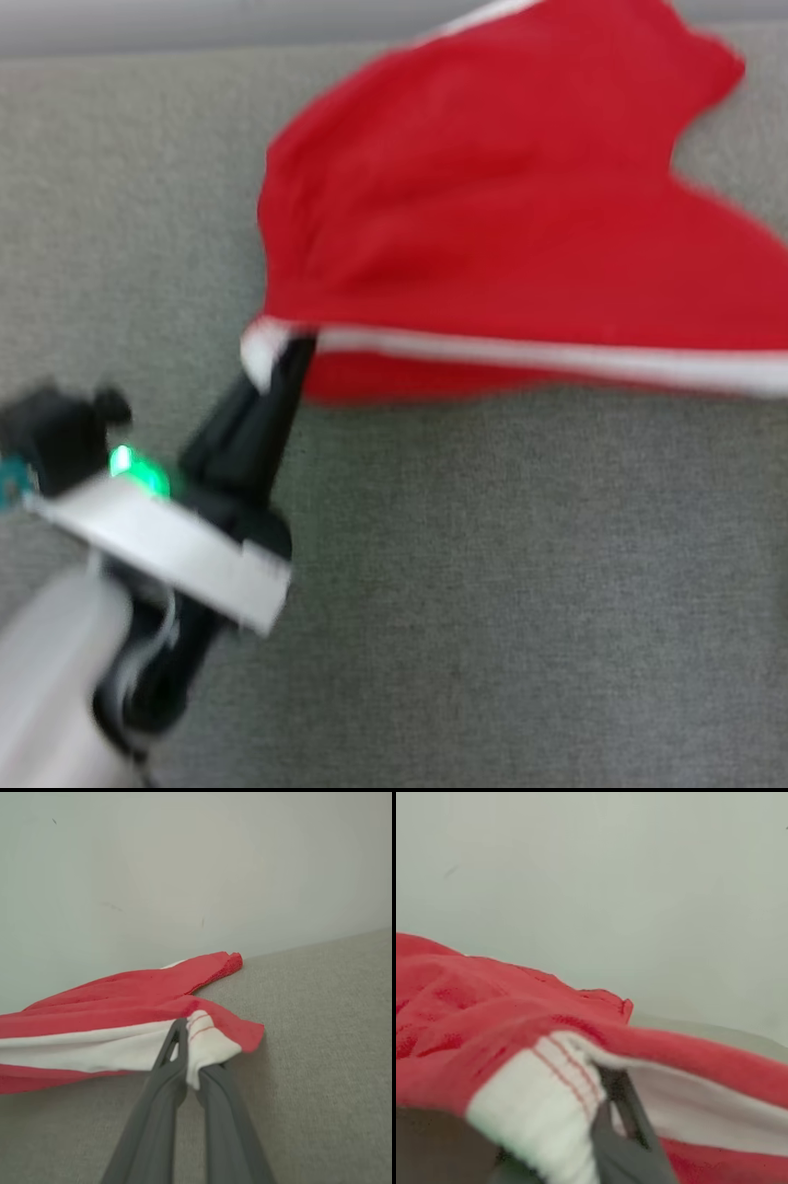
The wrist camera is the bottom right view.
the depth at the point at (448, 886) (centimeters)? Digits only.
Answer:
48.3
Does the point at (443, 907) sit beyond the 80 cm mark from the camera? Reply YES or NO.
Answer:
NO
Tell me the distance from the viewpoint to the point at (492, 845). [centimeters] Digits only.
Answer:
47.6
Which one's nearer, the point at (460, 907) or the point at (412, 1161)?
Answer:
point at (412, 1161)
For this image, determine the depth of the point at (461, 916). [centimeters] Digits only.
Answer:
50.9
Can you measure the point at (460, 907) to the point at (461, 916) (centimeters)? Digits only.
Answer:
0.9
